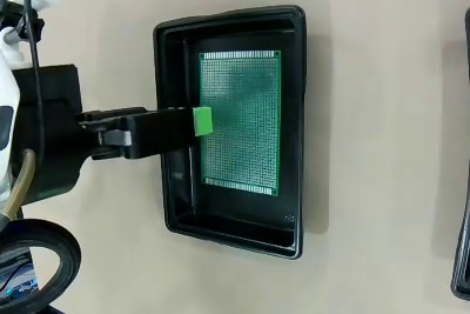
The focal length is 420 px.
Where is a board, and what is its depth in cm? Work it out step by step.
Pixel: (239, 119)
Edge pixels: (240, 51), (240, 189)
Apparent size = 189 − 51 = 138 px
True size ≈ 12.0 cm
Distance from the camera = focal length × true size / apparent size = 420 × 12.0 / 138 = 36.5 cm
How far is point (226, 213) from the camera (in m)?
0.387
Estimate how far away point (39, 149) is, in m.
0.231
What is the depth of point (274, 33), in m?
0.307
